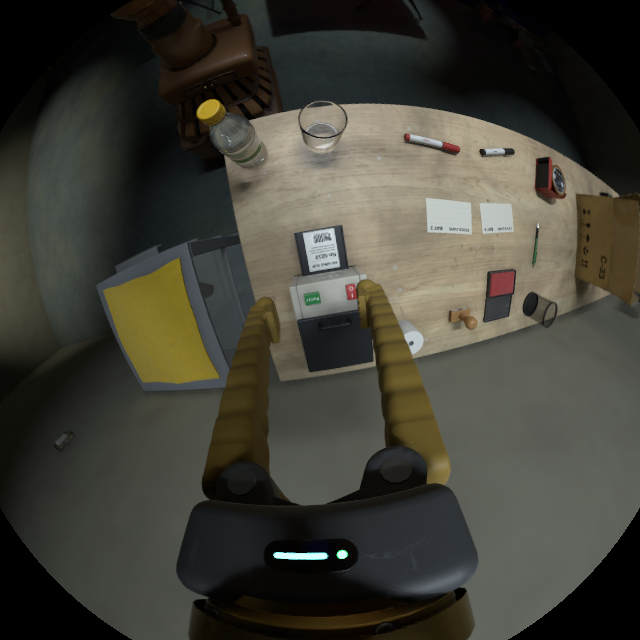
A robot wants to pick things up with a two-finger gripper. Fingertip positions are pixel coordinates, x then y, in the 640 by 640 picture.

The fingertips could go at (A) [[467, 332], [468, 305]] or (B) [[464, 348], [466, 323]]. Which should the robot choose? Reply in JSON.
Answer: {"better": "A", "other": "finger_hits_object"}

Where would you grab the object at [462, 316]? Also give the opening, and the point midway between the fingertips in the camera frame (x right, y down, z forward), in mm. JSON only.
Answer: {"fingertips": [[459, 332], [475, 308]], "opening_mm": 69, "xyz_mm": [351, 1, 453]}

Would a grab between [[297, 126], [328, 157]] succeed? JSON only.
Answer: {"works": true}

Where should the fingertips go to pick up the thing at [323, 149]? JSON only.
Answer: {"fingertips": [[296, 141], [343, 146]]}

